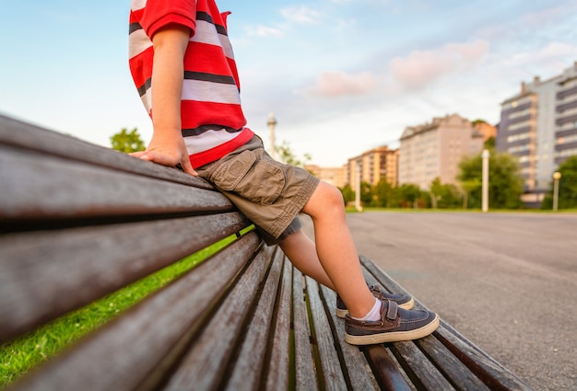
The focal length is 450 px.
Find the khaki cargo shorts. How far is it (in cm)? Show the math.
Position in the image: (263, 189)
Edges: (221, 158), (300, 224)
Apparent size = √((300 - 221)² + (224 - 158)²) = 103 px
Actual size ≈ 19.3 cm
Distance from the camera = focal length × actual size / apparent size = 450 × 19.3 / 103 = 84.3 cm
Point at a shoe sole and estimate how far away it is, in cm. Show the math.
Position in the image: (394, 335)
Edges: (347, 342), (438, 326)
Apparent size = √((438 - 347)² + (342 - 326)²) = 92 px
Actual size ≈ 17.6 cm
Distance from the camera = focal length × actual size / apparent size = 450 × 17.6 / 92 = 86.1 cm
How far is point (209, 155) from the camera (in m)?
0.861
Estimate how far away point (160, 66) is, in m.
0.777
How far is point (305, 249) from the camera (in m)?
1.106
